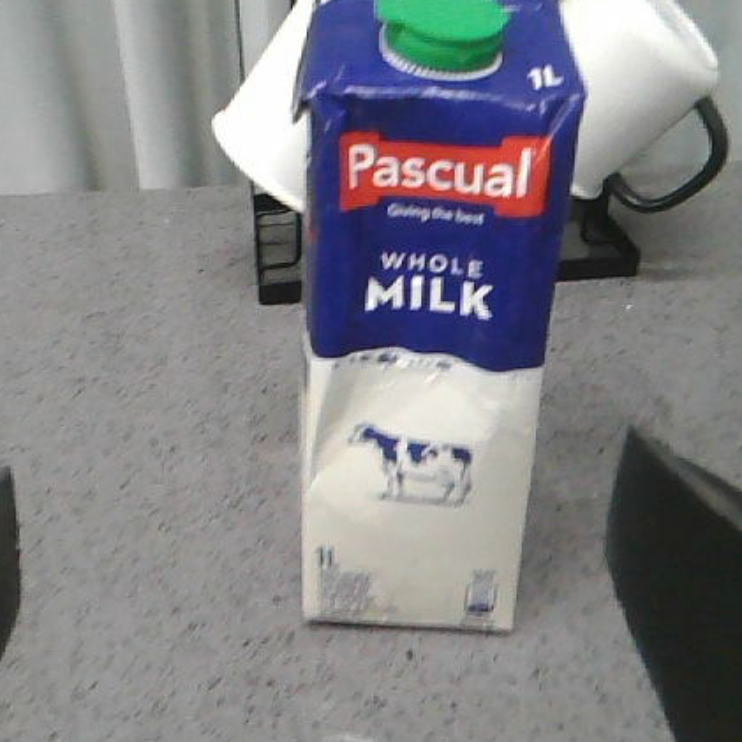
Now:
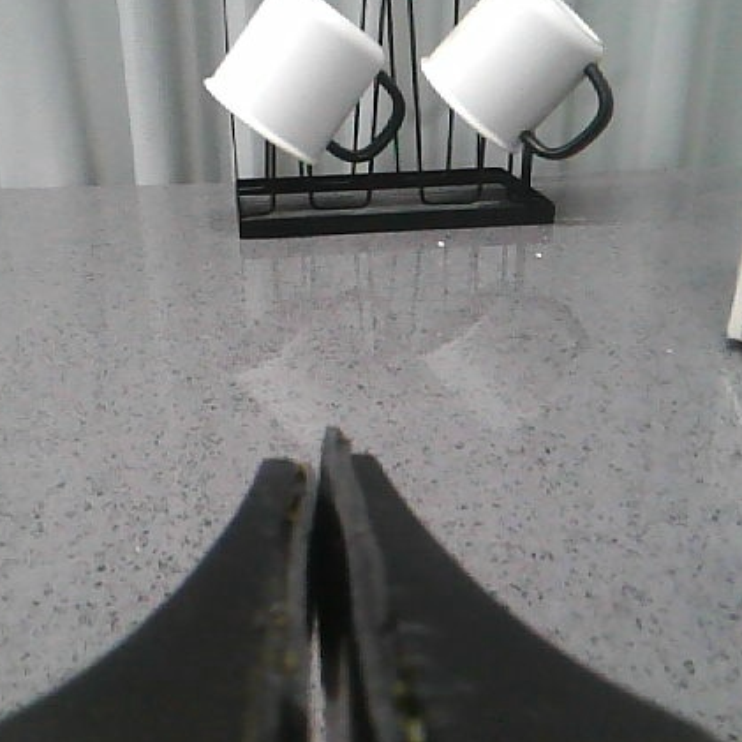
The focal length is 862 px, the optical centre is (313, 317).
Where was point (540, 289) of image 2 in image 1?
[632, 412]
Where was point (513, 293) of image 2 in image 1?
[599, 419]
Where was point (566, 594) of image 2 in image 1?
out of view
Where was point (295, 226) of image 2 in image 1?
hidden
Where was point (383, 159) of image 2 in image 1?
hidden
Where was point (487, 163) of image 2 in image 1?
hidden
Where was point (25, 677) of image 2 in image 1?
out of view
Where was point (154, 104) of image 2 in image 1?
[156, 97]
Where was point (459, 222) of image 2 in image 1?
hidden
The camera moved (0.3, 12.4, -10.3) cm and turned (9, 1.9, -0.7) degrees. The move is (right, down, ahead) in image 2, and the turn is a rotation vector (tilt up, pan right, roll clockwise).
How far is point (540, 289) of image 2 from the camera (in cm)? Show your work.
In image 1: (632, 412)
Lens distortion: small
Without the rotation = (632, 412) rotated by (-9, -1.9, 0.7) degrees = (607, 555)
Disparity in y = 555 - 289 = 266 px
Pixels from centre = 555 - 317 = 238 px
Depth = (focal length * move down - pixels from centre * move ahead) / disparity = (862 * 12.4 - 238 * (-10.3)) / 266 = (10688.8 - (-2451.4)) / 266 = 13140.2 / 266 = 49.4 cm
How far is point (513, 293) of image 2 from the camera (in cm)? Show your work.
In image 1: (599, 419)
Lens distortion: small
Without the rotation = (599, 419) rotated by (-9, -1.9, 0.7) degrees = (574, 562)
Disparity in y = 562 - 293 = 269 px
Pixels from centre = 562 - 317 = 245 px
Depth = (focal length * move down - pixels from centre * move ahead) / disparity = (862 * 12.4 - 245 * (-10.3)) / 269 = (10688.8 - (-2523.5)) / 269 = 13212.3 / 269 = 49.1 cm
